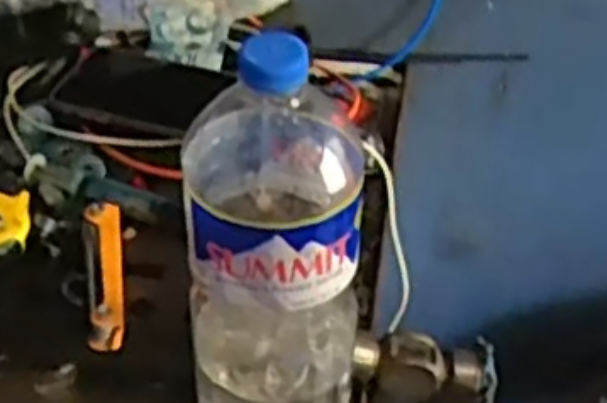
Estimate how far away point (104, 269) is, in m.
0.648
